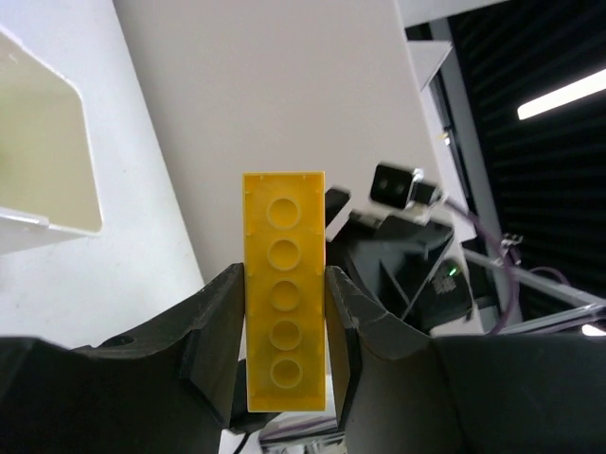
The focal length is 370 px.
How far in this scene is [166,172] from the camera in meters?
0.722

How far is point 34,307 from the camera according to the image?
326 mm

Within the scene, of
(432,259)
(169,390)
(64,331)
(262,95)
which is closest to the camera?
(169,390)

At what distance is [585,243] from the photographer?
97.63 inches

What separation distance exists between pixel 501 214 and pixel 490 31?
1.475 metres

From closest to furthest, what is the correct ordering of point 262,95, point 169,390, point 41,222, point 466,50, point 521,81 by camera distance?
point 169,390 < point 41,222 < point 262,95 < point 521,81 < point 466,50

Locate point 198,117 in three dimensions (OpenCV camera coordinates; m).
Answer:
(-0.220, -0.237, 0.761)

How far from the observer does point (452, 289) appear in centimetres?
34.6

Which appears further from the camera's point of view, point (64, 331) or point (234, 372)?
point (64, 331)

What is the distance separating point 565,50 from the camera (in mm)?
2216

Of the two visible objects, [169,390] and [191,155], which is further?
[191,155]

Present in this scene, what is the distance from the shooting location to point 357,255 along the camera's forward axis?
0.232 m

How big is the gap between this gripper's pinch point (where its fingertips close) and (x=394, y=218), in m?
0.188

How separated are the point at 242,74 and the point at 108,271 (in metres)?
0.490

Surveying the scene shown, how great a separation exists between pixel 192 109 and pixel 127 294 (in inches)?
17.32

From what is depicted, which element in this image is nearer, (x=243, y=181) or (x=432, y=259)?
(x=243, y=181)

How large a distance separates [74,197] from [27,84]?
0.098m

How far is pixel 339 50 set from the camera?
738 millimetres

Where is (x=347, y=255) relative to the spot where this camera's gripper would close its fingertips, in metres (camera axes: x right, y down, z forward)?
(0.031, -0.002, 0.076)

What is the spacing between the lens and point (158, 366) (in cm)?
6.0

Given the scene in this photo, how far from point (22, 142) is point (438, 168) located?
680 millimetres

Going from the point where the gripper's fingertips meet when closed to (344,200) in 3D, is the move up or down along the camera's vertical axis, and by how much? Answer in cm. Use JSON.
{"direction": "up", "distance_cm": 4.7}

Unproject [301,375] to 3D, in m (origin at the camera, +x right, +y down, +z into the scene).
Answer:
(-0.001, 0.056, 0.145)

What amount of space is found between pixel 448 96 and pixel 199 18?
2.929 m

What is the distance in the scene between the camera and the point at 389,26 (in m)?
0.730

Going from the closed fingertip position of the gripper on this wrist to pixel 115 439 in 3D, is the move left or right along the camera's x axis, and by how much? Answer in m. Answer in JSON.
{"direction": "left", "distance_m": 0.021}

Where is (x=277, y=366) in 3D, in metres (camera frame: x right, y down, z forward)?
(-0.011, 0.053, 0.146)
